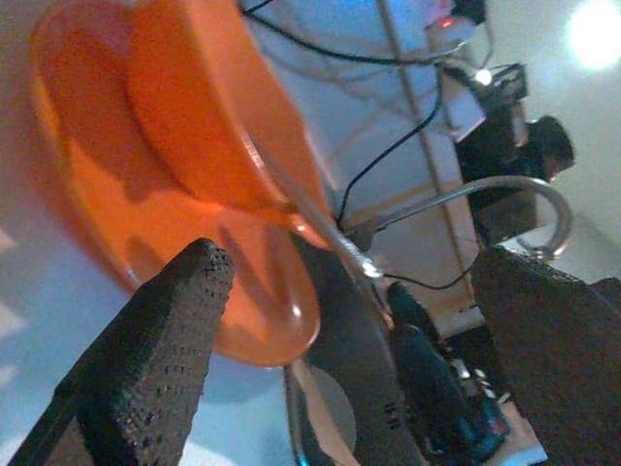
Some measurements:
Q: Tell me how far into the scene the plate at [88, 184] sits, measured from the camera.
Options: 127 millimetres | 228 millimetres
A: 127 millimetres
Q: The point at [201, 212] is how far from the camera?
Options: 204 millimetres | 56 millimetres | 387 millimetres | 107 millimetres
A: 204 millimetres
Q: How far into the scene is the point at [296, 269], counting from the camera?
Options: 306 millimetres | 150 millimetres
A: 306 millimetres
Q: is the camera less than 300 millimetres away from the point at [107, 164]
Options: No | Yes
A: Yes
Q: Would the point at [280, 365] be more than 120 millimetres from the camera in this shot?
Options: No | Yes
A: Yes
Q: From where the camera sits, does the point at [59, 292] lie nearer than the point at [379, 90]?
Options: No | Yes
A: Yes
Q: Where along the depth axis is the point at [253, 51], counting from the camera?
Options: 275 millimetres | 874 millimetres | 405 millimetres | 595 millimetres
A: 275 millimetres
